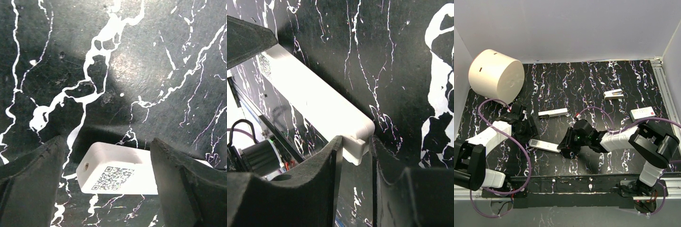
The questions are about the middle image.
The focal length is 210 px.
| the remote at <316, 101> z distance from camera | 0.158 meters |
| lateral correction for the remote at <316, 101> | left |
